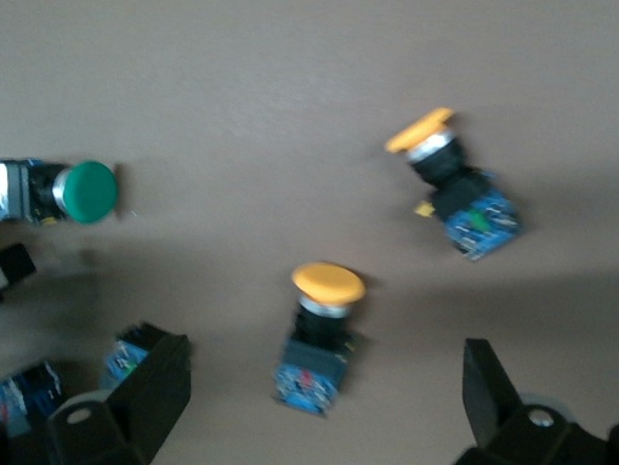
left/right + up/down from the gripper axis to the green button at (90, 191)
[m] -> 0.154 left, then 0.037 up
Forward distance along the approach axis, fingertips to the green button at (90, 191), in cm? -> 12.8
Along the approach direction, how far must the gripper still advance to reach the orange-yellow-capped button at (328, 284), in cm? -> 9.8
